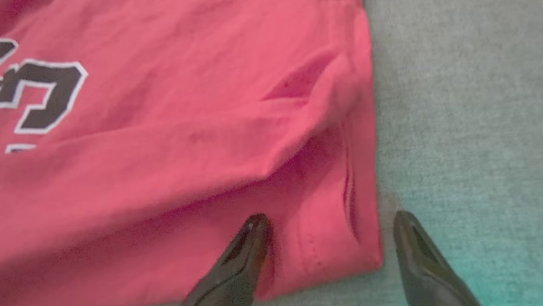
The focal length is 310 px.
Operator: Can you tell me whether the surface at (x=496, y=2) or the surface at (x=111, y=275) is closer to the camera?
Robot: The surface at (x=111, y=275)
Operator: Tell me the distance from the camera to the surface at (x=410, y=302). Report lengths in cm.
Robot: 7.6 centimeters
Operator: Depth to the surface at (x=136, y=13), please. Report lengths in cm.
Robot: 18.7 centimeters
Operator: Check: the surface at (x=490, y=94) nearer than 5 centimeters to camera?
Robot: No
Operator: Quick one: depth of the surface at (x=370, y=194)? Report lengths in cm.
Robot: 9.8 centimeters
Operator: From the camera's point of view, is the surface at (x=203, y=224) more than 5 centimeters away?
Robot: Yes
